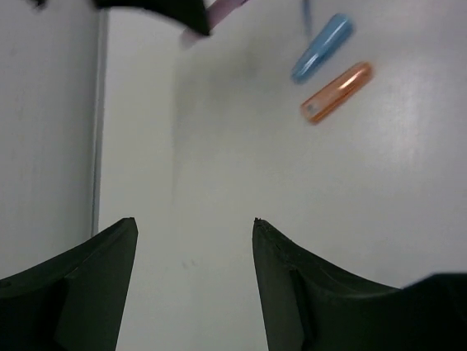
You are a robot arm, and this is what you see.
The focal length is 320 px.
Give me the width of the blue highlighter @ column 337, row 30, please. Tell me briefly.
Close to 2.7 centimeters.
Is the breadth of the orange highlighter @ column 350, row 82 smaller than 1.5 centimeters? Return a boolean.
false
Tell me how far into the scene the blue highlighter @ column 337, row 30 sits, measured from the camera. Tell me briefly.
36.1 centimeters.
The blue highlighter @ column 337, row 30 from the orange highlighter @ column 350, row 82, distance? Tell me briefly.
Roughly 6.2 centimeters.
